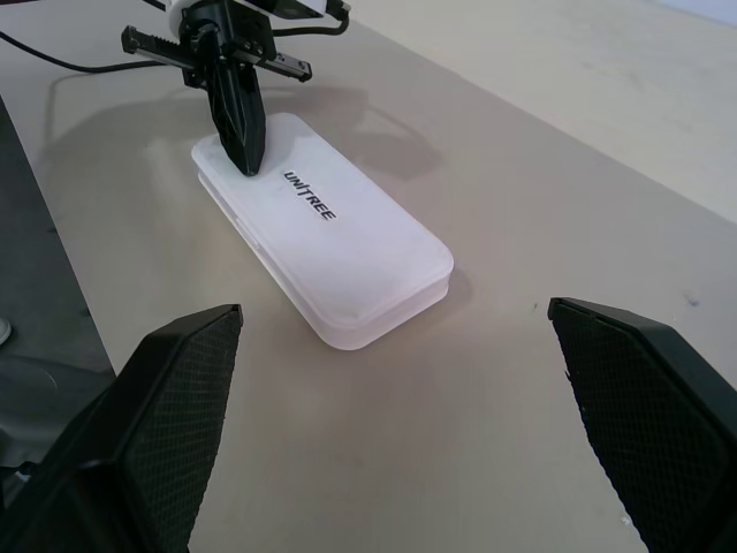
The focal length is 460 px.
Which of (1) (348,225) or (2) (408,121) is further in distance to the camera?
(2) (408,121)

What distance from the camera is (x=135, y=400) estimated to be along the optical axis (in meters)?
0.061

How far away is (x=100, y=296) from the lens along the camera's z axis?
265 mm

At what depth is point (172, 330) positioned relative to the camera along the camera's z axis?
79mm

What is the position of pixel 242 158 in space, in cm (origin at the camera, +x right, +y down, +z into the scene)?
(-8.0, -7.8, 30.2)

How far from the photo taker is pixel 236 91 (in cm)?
29.4

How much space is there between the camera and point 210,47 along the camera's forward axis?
29.2 centimetres

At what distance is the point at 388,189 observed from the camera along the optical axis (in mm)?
329

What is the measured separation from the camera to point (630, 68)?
1.561 ft

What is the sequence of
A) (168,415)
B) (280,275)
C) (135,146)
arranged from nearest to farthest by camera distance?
(168,415)
(280,275)
(135,146)

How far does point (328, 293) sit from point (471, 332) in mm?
82

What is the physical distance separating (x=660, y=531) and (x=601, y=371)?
0.025 metres

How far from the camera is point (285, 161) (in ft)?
1.050

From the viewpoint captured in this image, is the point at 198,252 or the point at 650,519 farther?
the point at 198,252

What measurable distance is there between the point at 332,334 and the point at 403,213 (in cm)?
9.5

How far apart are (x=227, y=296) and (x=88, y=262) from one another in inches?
3.74

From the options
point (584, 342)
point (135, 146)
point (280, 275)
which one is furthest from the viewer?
point (135, 146)

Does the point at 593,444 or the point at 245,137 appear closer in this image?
the point at 593,444

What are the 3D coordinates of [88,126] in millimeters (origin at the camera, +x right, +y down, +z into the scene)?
(-231, -125, 377)

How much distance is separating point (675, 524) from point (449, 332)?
0.622 feet

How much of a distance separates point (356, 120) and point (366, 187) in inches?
4.18

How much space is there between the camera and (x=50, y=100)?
15.76 inches

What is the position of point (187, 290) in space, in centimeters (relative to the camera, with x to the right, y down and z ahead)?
(-10.5, 0.9, 27.0)
